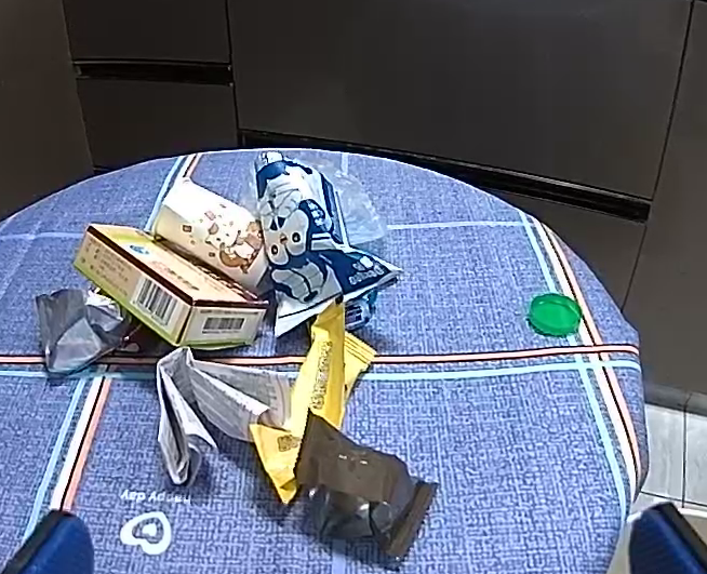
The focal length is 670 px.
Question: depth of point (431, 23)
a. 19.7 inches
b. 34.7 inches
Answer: b. 34.7 inches

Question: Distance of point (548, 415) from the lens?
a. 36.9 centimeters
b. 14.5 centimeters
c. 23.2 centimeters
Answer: a. 36.9 centimeters

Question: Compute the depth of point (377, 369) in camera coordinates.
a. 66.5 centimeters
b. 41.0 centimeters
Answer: b. 41.0 centimeters

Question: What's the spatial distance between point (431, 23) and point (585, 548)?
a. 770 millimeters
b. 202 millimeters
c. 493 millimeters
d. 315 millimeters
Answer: a. 770 millimeters

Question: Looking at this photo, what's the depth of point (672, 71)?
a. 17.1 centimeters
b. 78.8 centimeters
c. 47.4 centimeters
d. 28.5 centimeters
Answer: b. 78.8 centimeters

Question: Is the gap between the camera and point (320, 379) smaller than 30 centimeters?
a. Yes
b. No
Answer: b. No

